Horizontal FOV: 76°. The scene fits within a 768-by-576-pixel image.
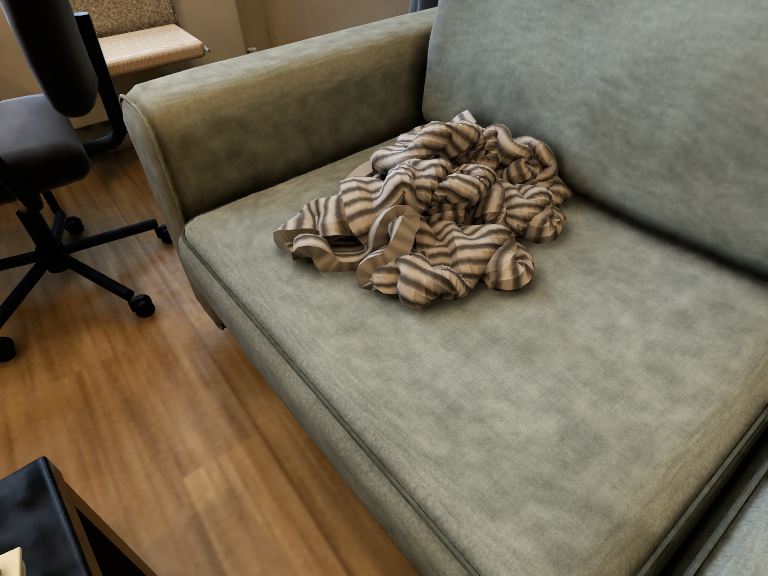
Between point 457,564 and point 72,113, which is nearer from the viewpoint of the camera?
point 457,564

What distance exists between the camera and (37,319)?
1.41m

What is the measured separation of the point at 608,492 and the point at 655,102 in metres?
0.57

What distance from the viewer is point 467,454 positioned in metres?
0.55

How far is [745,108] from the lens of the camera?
2.187ft

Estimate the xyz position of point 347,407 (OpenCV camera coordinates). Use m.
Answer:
(-0.046, 0.151, 0.619)

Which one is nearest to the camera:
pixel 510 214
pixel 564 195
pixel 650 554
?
pixel 650 554

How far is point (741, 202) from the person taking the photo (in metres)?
0.71

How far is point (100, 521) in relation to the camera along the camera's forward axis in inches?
26.74

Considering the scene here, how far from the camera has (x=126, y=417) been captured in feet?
3.78

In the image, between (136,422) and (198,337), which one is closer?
(136,422)

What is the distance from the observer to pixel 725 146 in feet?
2.29

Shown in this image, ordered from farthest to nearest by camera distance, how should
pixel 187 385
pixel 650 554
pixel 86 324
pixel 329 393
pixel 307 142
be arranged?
1. pixel 86 324
2. pixel 187 385
3. pixel 307 142
4. pixel 329 393
5. pixel 650 554

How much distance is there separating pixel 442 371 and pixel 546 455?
0.16 m

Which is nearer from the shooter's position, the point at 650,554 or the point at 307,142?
the point at 650,554

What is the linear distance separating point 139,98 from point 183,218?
0.750 ft

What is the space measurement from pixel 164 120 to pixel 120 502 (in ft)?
2.50

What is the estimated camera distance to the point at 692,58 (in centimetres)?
69.6

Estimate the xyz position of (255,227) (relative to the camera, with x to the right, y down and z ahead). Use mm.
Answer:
(-232, -109, 889)

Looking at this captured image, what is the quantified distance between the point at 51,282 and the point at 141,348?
477 mm

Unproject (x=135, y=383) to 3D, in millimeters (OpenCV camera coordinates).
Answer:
(-620, 238, 1226)

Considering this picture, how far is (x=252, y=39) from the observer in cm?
229.9

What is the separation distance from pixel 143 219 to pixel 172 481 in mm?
1076
